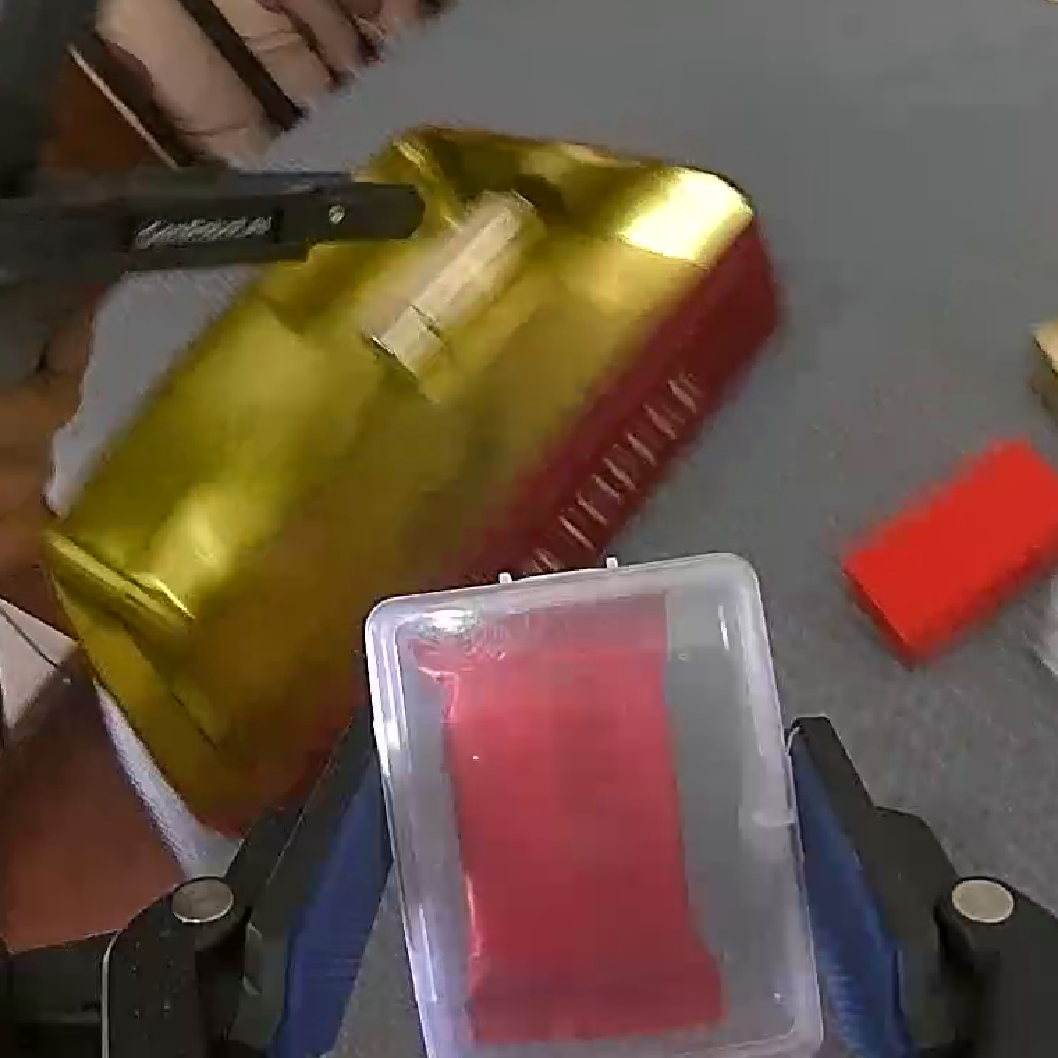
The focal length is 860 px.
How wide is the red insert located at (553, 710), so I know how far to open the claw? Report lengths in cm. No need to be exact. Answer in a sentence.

The red insert located at (553, 710) is approximately 3 cm in width.

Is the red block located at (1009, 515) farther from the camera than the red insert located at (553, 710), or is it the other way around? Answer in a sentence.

Between the red insert located at (553, 710) and the red block located at (1009, 515), the one that lies farther from the camera is the red block.

